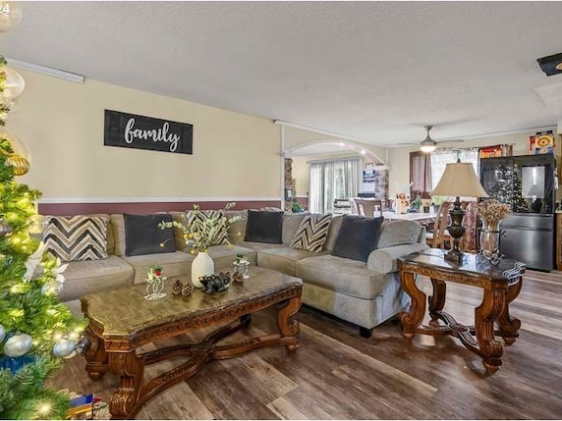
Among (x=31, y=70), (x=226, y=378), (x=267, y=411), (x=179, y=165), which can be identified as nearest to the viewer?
(x=267, y=411)

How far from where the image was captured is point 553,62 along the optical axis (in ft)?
8.47

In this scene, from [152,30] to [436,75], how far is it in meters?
2.54

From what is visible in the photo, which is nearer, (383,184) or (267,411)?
(267,411)

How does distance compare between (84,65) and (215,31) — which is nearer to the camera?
(215,31)

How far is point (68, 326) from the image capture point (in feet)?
3.64

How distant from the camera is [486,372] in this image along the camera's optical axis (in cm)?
200

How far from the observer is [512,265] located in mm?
2269

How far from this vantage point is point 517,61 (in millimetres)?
2661

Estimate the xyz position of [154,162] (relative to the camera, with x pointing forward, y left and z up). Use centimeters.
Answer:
(379, 155, 59)

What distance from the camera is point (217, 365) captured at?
207cm

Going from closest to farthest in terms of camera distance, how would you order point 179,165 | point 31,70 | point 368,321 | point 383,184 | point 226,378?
point 226,378 < point 368,321 < point 31,70 < point 179,165 < point 383,184

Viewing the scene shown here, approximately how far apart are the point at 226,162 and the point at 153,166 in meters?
1.03

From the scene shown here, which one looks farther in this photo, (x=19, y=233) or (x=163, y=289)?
(x=163, y=289)

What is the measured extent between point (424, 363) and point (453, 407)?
436mm

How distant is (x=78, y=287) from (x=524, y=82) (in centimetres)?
455

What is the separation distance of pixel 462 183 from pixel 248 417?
2.16 m

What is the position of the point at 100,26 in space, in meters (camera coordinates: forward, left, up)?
(2.17, 1.27, 1.29)

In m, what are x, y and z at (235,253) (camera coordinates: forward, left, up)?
(3.38, 0.50, -0.47)

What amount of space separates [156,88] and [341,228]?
102 inches

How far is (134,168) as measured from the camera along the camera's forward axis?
11.9 ft

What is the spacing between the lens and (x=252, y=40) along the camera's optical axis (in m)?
2.32

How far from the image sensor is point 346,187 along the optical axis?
348 inches
